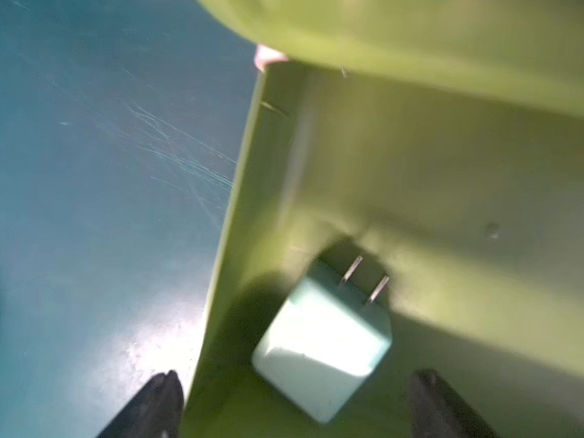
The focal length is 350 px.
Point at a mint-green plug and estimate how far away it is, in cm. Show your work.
Location: (321, 341)
Edge pixels: (287, 298), (375, 368)
Apparent size = sqrt((375 - 287)**2 + (368 - 298)**2) = 112 px
True size ~ 4.5 cm
Distance = focal length * true size / apparent size = 350 * 4.5 / 112 = 14.1 cm
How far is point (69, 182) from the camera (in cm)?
26.6
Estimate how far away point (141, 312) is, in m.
0.253
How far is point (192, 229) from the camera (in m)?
0.247
